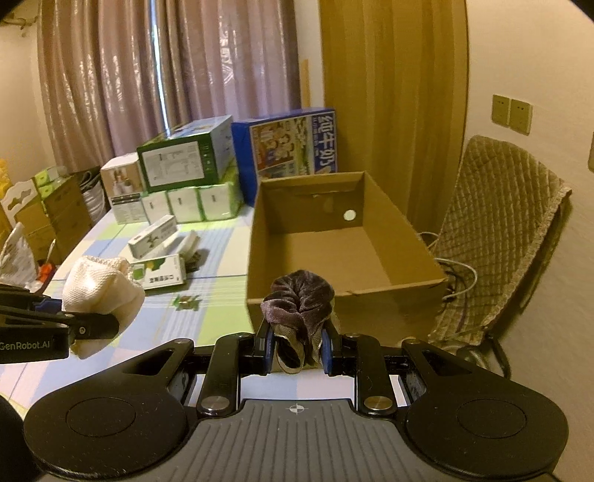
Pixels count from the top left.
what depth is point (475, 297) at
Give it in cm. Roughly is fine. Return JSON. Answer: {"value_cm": 71}
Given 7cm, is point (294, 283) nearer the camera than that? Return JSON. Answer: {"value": false}
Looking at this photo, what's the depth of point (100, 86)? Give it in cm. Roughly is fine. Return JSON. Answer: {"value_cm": 118}
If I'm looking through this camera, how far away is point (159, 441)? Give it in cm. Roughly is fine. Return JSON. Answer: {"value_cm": 4}
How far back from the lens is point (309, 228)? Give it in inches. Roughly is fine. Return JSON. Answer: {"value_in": 23}
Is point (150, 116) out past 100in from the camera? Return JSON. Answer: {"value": false}
